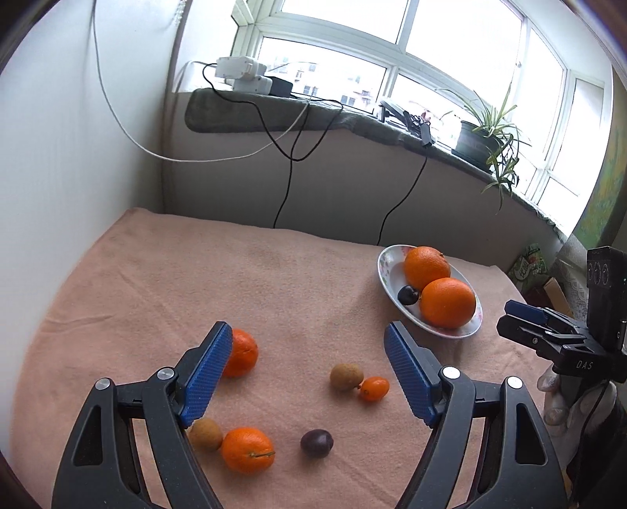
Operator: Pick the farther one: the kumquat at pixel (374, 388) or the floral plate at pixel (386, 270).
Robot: The floral plate sits farther back.
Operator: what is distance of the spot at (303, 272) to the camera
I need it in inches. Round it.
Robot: About 12 inches from the camera.
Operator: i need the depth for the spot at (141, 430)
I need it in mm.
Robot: Depth: 116 millimetres.
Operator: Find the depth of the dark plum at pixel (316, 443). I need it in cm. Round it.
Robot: 14 centimetres, roughly.
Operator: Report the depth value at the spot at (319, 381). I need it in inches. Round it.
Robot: 8 inches.
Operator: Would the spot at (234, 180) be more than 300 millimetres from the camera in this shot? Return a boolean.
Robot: true
